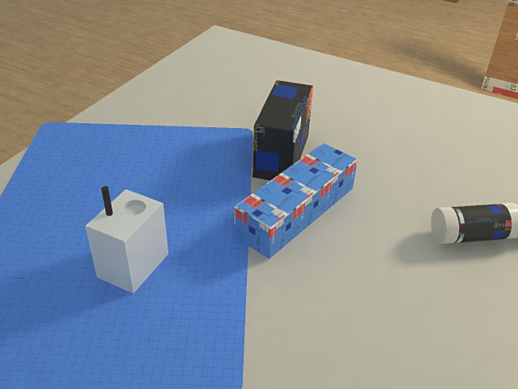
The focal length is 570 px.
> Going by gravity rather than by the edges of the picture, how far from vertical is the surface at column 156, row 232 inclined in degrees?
0
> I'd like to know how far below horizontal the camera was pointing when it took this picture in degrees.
40
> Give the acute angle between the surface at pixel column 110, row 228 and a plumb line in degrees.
90
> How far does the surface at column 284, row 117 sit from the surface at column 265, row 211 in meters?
0.15
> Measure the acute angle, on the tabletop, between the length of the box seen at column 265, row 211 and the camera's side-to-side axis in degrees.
49
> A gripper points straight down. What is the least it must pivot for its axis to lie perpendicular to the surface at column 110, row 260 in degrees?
90
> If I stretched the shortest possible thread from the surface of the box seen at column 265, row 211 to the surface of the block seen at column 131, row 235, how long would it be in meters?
0.08
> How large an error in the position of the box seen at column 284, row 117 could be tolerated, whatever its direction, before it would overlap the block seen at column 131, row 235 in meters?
0.18
